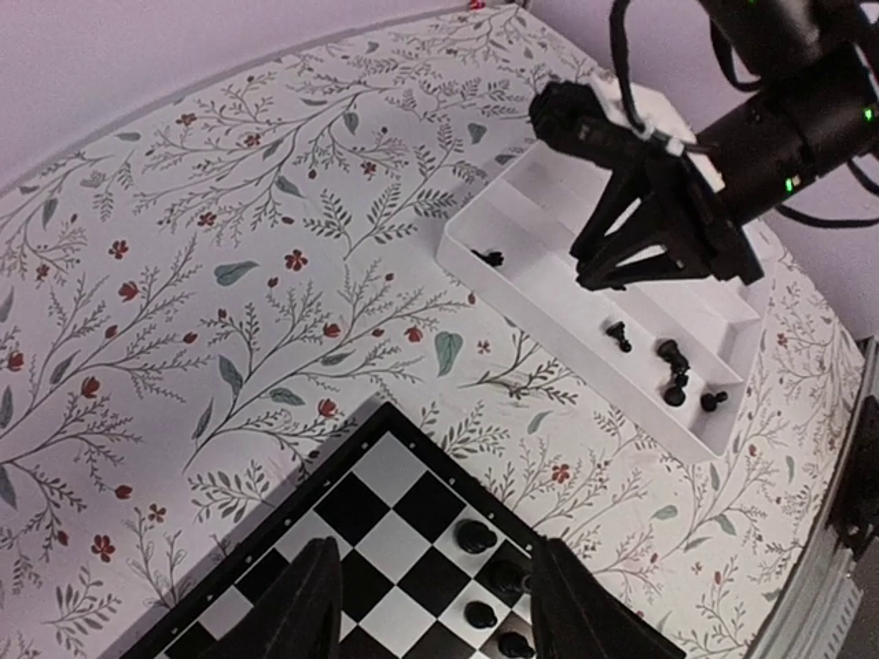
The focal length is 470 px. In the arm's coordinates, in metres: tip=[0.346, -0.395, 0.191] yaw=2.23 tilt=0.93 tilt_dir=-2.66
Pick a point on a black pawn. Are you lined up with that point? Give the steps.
Black pawn: at (474, 536)
Where the gripper would land, going straight down: (370, 546)
Gap right in the image ~ 0.059 m
Gap up in the image ~ 0.006 m
Image right, in the arm's axes = (cos(yaw), sin(yaw)) = (cos(2.23), sin(2.23)) = (-0.612, 0.790)
Image up, in the arm's axes = (-sin(yaw), cos(yaw)) = (-0.790, -0.612)
Move = gap right * image right + gap up * image up = 0.059 * (-0.612, 0.790) + 0.006 * (-0.790, -0.612) = (-0.041, 0.043) m
Goal = tip + move = (0.346, -0.395) + (-0.041, 0.043) = (0.305, -0.352) m
Length of the move = sqrt((-0.041)**2 + 0.043**2) = 0.059 m
Lined up (within 0.02 m)? 0.059 >= 0.02, so no
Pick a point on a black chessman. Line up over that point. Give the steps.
Black chessman: at (618, 330)
Where the gripper would land, going straight down: (370, 546)
Gap right in the image ~ 0.185 m
Gap up in the image ~ 0.154 m
Image right, in the arm's axes = (cos(yaw), sin(yaw)) = (cos(2.23), sin(2.23)) = (-0.612, 0.790)
Image up, in the arm's axes = (-sin(yaw), cos(yaw)) = (-0.790, -0.612)
Move = gap right * image right + gap up * image up = 0.185 * (-0.612, 0.790) + 0.154 * (-0.790, -0.612) = (-0.235, 0.052) m
Goal = tip + move = (0.346, -0.395) + (-0.235, 0.052) = (0.111, -0.343) m
Length of the move = sqrt((-0.235)**2 + 0.052**2) = 0.241 m
Lined up before moving (within 0.02 m)? 0.241 >= 0.02, so no
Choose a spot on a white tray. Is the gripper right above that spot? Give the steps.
White tray: at (532, 212)
Where the gripper would land, going straight down: (370, 546)
Gap right in the image ~ 0.115 m
Gap up in the image ~ 0.245 m
Image right, in the arm's axes = (cos(yaw), sin(yaw)) = (cos(2.23), sin(2.23)) = (-0.612, 0.790)
Image up, in the arm's axes = (-sin(yaw), cos(yaw)) = (-0.790, -0.612)
Move = gap right * image right + gap up * image up = 0.115 * (-0.612, 0.790) + 0.245 * (-0.790, -0.612) = (-0.264, -0.059) m
Goal = tip + move = (0.346, -0.395) + (-0.264, -0.059) = (0.082, -0.454) m
Length of the move = sqrt((-0.264)**2 + (-0.059)**2) = 0.271 m
Lined up (within 0.02 m)? 0.271 >= 0.02, so no
